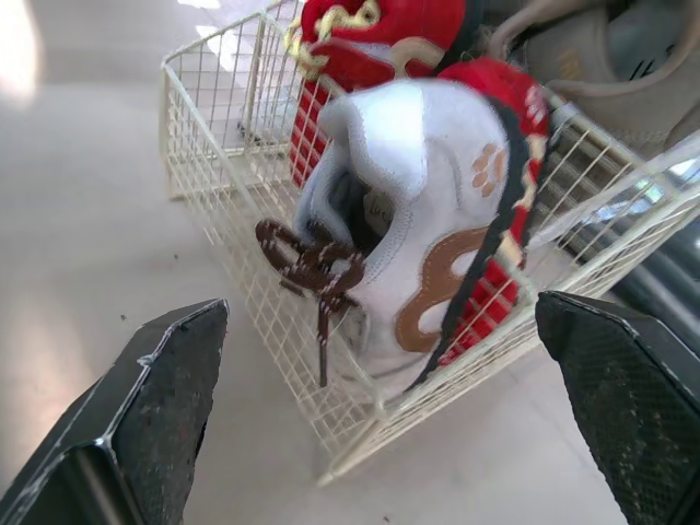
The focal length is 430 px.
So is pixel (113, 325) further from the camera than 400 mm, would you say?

no

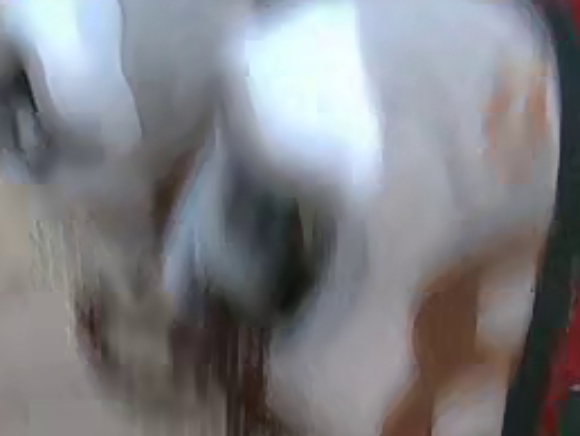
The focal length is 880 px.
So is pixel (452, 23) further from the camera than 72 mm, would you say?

yes

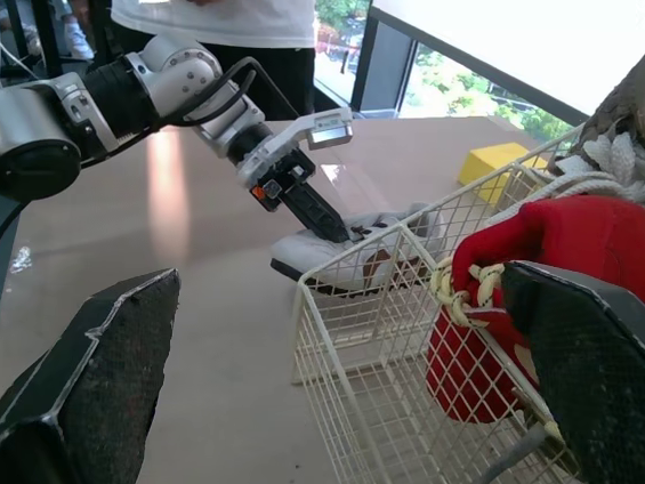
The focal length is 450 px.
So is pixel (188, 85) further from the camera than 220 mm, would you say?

yes

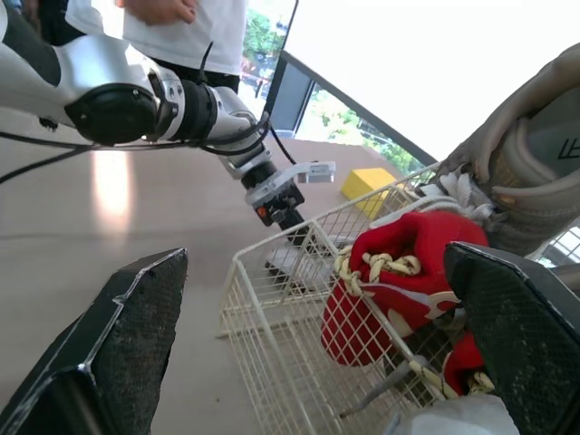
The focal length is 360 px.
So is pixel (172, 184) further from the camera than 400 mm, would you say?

yes

